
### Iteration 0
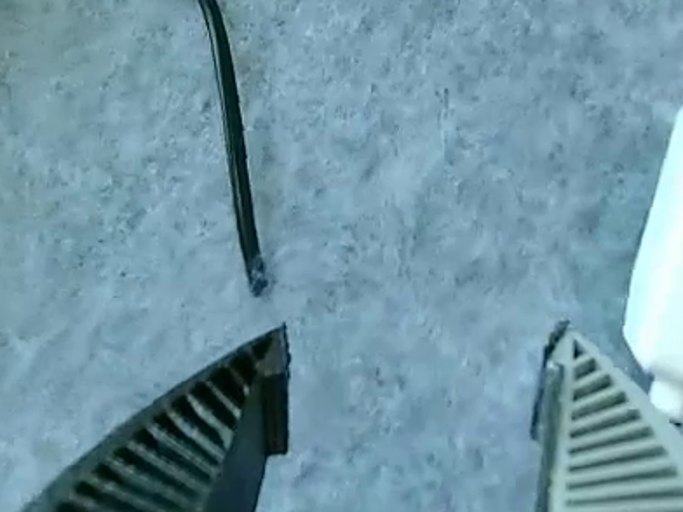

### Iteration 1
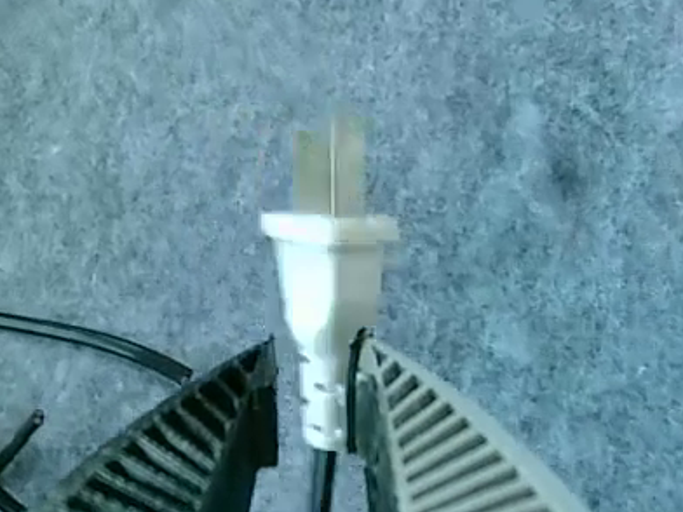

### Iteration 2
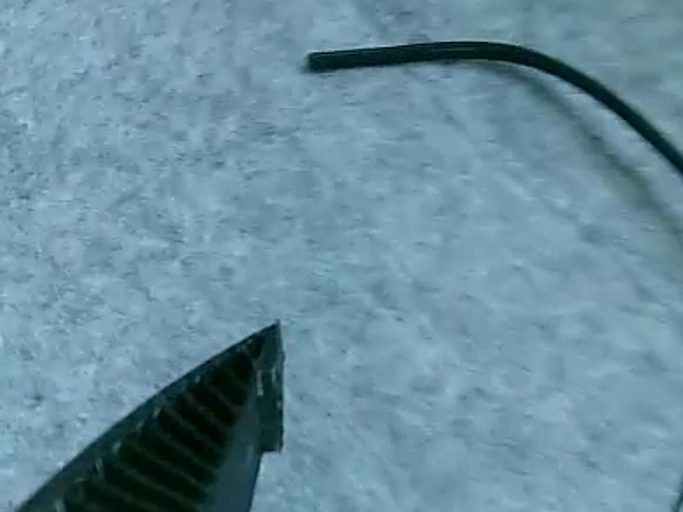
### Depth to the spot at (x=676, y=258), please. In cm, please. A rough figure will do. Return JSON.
{"value_cm": 19}

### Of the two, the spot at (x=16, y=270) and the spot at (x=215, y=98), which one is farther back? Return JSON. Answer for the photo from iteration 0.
{"value": "spot at (x=16, y=270)"}

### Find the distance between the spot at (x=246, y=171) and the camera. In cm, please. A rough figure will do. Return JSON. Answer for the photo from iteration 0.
{"value_cm": 20}

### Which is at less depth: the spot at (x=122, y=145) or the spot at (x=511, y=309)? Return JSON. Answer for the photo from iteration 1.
{"value": "spot at (x=511, y=309)"}

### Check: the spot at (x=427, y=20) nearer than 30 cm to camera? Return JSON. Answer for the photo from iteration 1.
{"value": true}

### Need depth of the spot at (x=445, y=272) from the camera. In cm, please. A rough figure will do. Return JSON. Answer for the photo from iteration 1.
{"value_cm": 22}

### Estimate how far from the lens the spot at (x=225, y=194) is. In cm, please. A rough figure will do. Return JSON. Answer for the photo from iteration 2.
{"value_cm": 20}

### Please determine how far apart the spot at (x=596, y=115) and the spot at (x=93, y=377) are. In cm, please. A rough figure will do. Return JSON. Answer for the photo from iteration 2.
{"value_cm": 14}

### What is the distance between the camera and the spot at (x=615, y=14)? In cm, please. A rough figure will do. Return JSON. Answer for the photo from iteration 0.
{"value_cm": 16}

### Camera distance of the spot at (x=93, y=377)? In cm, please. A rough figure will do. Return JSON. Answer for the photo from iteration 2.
{"value_cm": 20}

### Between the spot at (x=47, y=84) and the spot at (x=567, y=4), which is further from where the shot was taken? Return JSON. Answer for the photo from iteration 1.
{"value": "spot at (x=47, y=84)"}

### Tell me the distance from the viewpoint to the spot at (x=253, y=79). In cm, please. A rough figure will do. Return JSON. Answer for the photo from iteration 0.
{"value_cm": 20}

